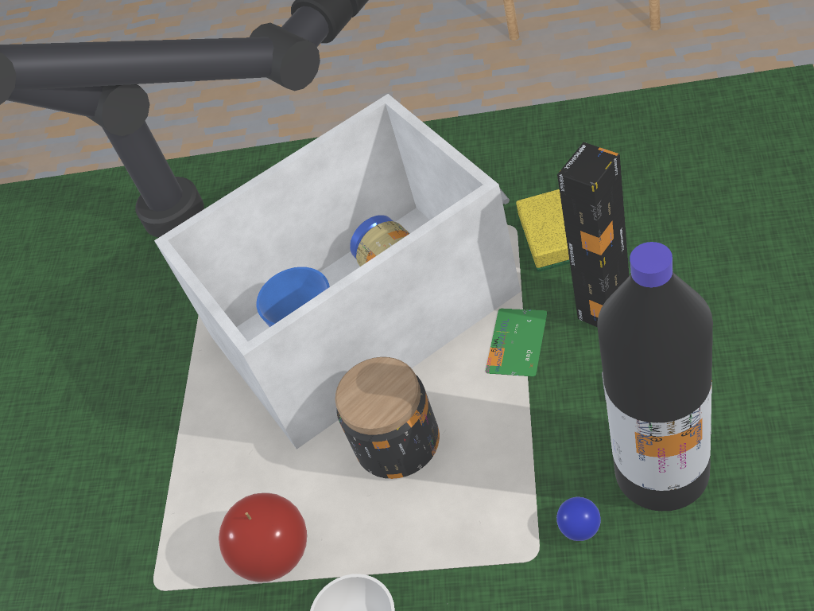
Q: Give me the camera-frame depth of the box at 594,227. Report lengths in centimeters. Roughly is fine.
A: About 99 centimetres.
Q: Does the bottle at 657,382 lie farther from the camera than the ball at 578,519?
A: Nope.
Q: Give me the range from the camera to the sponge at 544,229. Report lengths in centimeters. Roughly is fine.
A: About 118 centimetres.
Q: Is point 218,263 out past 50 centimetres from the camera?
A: Yep.
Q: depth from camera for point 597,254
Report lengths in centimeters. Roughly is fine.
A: About 102 centimetres.
